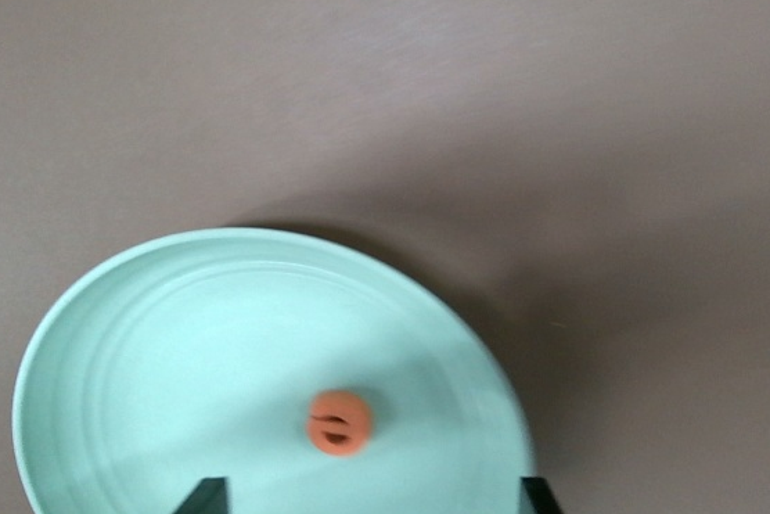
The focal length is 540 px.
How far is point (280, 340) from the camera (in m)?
0.205
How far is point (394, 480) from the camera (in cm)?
22.0
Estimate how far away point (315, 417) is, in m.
0.208
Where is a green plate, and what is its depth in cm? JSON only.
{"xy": [129, 369], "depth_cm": 21.2}
